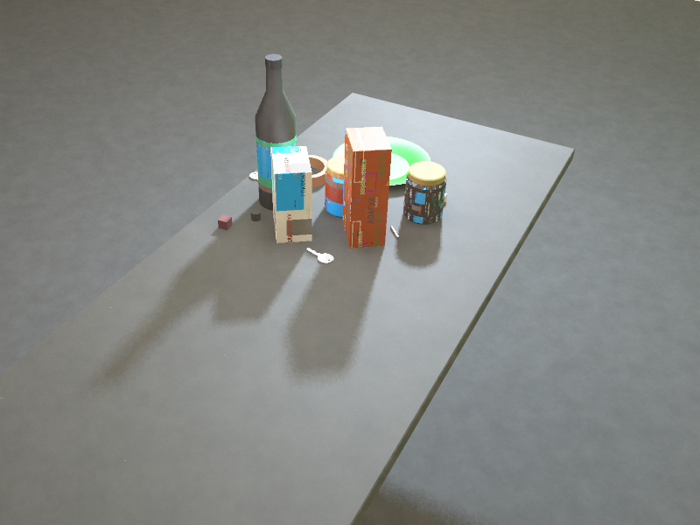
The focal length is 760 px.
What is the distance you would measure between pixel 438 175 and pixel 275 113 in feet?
1.065

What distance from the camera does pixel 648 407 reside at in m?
2.186

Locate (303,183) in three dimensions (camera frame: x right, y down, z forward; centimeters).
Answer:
(-8.3, -14.0, 133.4)

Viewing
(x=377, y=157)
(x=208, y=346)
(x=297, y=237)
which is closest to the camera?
(x=208, y=346)

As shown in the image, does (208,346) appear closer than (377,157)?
Yes

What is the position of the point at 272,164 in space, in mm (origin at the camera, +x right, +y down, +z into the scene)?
(-139, -177, 1357)

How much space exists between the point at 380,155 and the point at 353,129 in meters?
0.084

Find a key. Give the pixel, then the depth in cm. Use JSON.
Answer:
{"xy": [322, 257], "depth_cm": 136.9}

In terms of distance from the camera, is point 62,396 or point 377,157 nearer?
point 62,396

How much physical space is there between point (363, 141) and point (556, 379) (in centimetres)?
125.9

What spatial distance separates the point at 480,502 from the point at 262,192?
99.9cm

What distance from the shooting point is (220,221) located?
56.18 inches

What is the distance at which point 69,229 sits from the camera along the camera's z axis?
279.5 cm

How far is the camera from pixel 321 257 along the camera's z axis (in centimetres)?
136.9

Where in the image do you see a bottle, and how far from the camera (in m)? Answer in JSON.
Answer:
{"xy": [272, 126], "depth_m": 1.379}

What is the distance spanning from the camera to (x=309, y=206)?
1365 millimetres

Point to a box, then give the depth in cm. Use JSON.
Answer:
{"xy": [366, 185], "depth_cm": 132.3}

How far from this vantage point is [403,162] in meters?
1.650

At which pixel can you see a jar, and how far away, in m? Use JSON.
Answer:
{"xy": [424, 192], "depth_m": 1.418}

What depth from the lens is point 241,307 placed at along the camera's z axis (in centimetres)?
125.9

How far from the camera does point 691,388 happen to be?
2.252 metres
